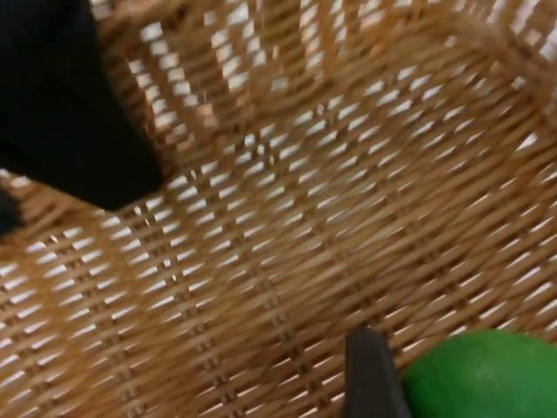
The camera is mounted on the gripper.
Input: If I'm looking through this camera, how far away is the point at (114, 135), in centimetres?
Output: 16.3 centimetres.
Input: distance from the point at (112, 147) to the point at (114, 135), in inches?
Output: 0.2 inches.
